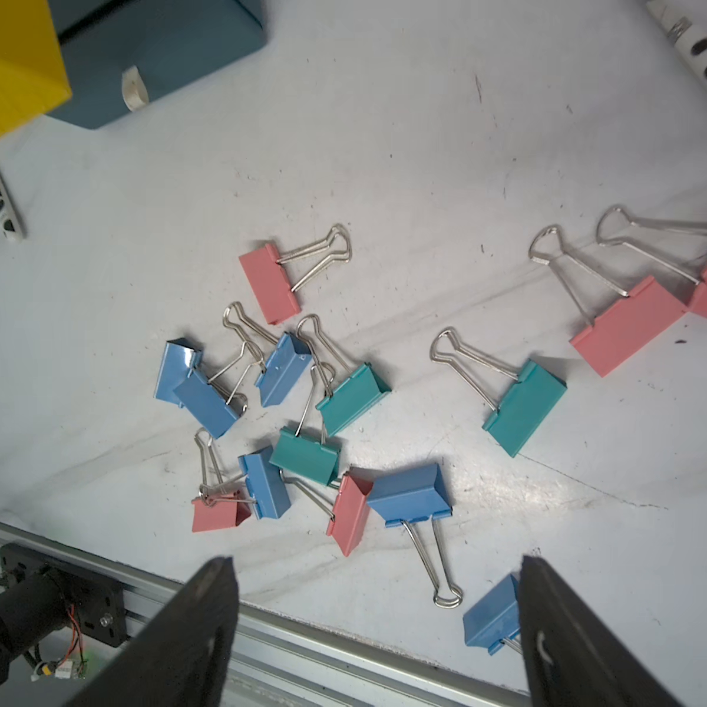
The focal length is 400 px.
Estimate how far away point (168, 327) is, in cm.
34.2
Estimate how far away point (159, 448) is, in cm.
36.5
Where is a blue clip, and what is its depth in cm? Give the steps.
Location: (491, 622)
Edge pixels: (490, 590), (492, 654)
Apparent size = √((492 - 490)² + (654 - 590)²) = 64 px
Actual size ≈ 4.0 cm
Distance = focal length × actual size / apparent size = 400 × 4.0 / 64 = 25.0 cm
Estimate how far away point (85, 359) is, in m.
0.39
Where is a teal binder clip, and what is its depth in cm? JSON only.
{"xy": [530, 399], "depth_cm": 23.2}
